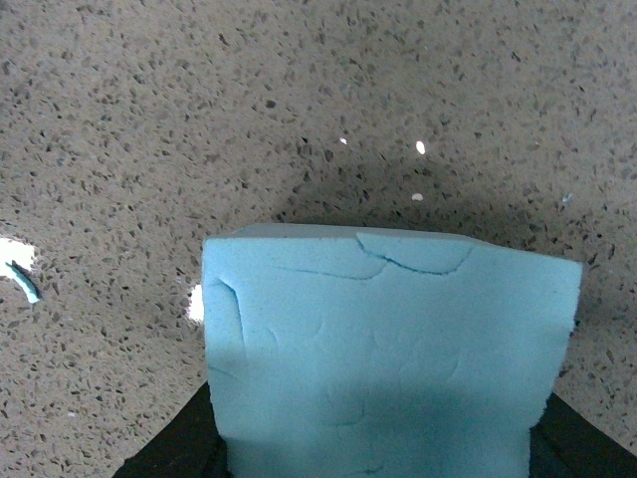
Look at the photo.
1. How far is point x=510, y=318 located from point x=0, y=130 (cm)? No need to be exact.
15 cm
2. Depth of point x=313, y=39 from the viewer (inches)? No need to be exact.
5 in
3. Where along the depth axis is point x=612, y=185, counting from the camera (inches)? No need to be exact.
4 in
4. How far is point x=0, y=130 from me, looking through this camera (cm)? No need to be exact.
13 cm
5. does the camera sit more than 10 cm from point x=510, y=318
No
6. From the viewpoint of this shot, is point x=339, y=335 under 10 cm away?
Yes
